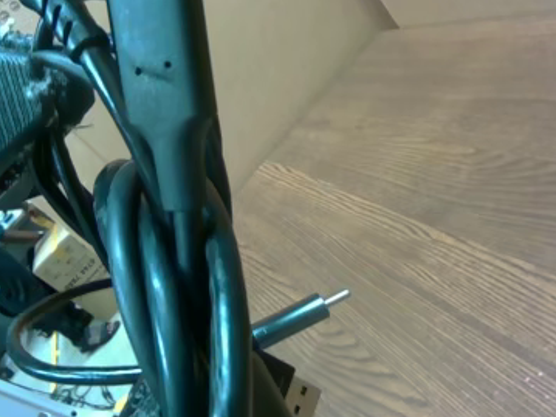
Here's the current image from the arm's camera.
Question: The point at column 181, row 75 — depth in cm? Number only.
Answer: 6.8

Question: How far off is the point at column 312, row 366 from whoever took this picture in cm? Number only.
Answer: 59.7

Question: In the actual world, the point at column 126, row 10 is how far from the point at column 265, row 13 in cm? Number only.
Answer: 98.5

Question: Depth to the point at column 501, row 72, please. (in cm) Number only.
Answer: 73.0

